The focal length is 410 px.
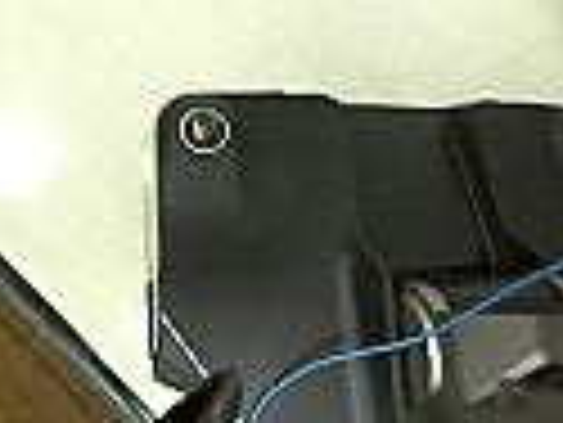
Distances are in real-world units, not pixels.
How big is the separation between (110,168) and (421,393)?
58.7 cm

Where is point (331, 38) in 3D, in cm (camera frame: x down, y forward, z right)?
(-35.5, 83.5, 10.1)

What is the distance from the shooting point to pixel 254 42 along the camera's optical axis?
2.640 feet

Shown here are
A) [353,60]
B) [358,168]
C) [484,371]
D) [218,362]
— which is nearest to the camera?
[484,371]

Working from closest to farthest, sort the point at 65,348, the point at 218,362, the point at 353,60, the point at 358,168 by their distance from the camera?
1. the point at 218,362
2. the point at 358,168
3. the point at 65,348
4. the point at 353,60

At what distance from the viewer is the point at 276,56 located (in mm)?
816

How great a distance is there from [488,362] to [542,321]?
58mm

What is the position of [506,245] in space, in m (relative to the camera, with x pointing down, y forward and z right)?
(0.042, 0.503, 0.283)

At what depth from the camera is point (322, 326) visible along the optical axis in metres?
0.418

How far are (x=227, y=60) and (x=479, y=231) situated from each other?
1.786 feet

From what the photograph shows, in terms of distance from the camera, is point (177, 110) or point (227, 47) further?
point (227, 47)

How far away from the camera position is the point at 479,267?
0.510 meters

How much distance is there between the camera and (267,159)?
1.528 feet

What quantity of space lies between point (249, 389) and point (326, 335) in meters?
0.090

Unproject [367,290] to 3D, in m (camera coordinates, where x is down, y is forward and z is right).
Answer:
(0.081, 0.420, 0.088)

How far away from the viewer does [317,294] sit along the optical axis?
428 millimetres

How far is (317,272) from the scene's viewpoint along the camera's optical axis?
436 mm

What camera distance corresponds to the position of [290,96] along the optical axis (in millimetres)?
485

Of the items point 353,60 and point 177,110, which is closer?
point 177,110

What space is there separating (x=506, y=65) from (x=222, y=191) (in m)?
0.783

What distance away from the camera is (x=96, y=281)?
67.5cm

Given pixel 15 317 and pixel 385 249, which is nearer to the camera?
pixel 385 249

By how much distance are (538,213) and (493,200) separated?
6.7cm
